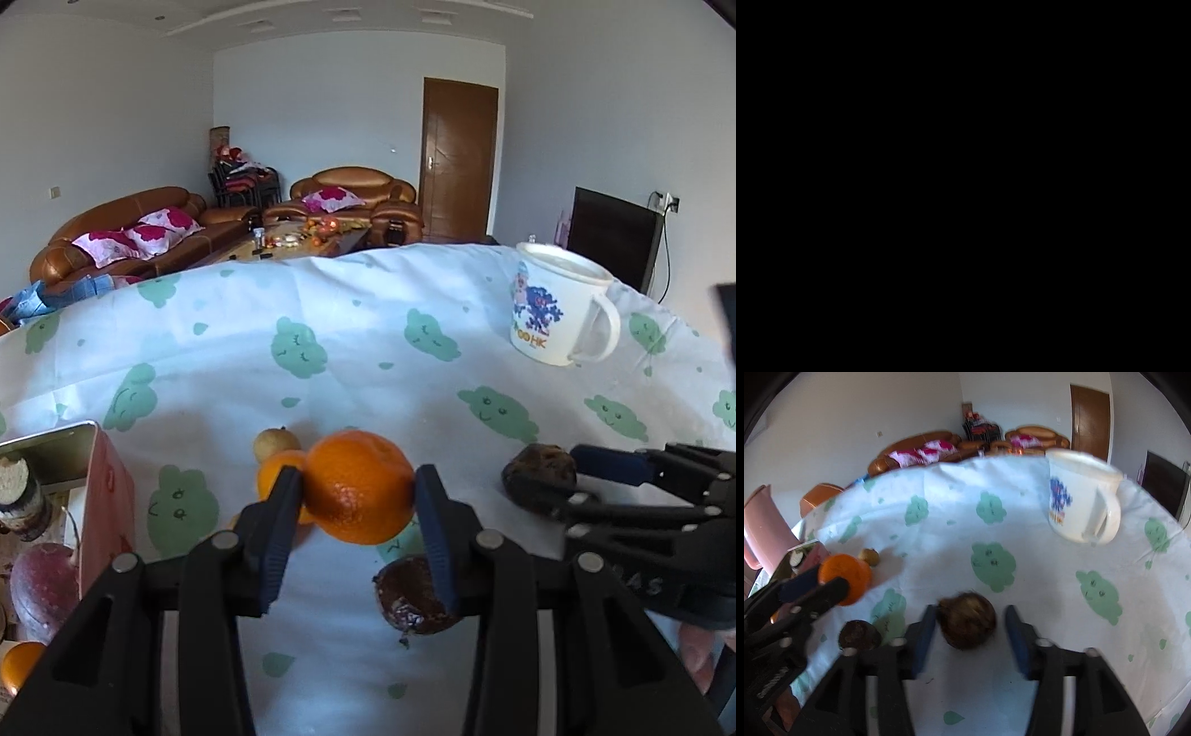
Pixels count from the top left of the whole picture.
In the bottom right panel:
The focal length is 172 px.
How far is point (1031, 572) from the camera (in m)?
0.160
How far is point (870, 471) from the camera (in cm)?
195.9
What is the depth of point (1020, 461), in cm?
25.1
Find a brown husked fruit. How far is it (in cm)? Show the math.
Location: (967, 620)
Edge pixels: (940, 629), (995, 612)
Size in pixels = √((995 - 940)² + (629 - 612)²) = 58 px
Physical size ≈ 3.9 cm
Distance = focal length · physical size / size in pixels = 172 · 3.9 / 58 = 11.6 cm
